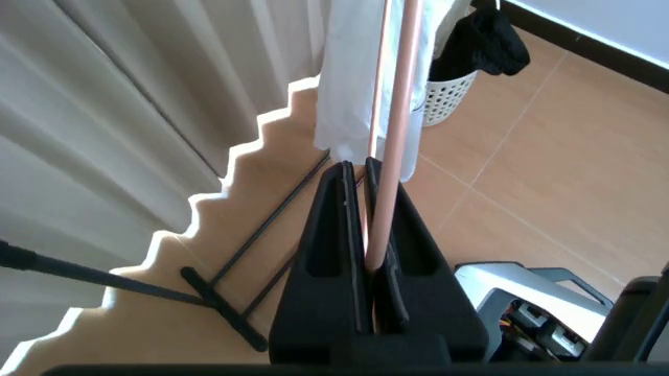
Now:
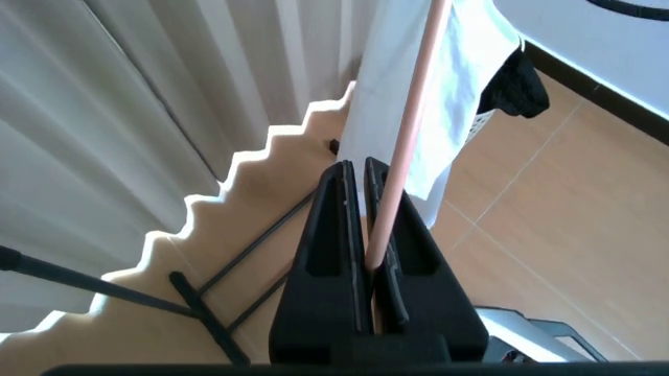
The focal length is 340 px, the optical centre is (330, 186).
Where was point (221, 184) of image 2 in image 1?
[222, 180]
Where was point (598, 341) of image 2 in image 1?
[598, 281]
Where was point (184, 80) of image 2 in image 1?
[168, 78]
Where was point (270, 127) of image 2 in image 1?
[258, 117]
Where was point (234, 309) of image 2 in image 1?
[247, 296]
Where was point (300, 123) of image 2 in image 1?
[285, 106]
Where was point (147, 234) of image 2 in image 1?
[154, 234]
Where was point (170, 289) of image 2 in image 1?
[182, 283]
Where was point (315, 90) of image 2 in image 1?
[293, 75]
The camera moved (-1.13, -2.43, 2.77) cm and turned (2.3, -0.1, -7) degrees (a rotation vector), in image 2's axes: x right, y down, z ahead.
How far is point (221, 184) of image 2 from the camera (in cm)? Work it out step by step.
In image 1: (222, 180)
Lens distortion: small
Corrected for the turn = (222, 180) rotated by (-2.3, 0.1, 7) degrees = (223, 181)
Parallax in y = 181 − 184 = -3 px, too small to triangulate
Depth by eye ≈ 130.0 cm
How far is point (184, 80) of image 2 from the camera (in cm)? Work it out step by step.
In image 1: (168, 78)
Lens distortion: small
Corrected for the turn = (168, 78) rotated by (-2.3, 0.1, 7) degrees = (184, 74)
Parallax in y = 74 − 80 = -6 px, too small to triangulate
Depth by eye ≈ 86.9 cm
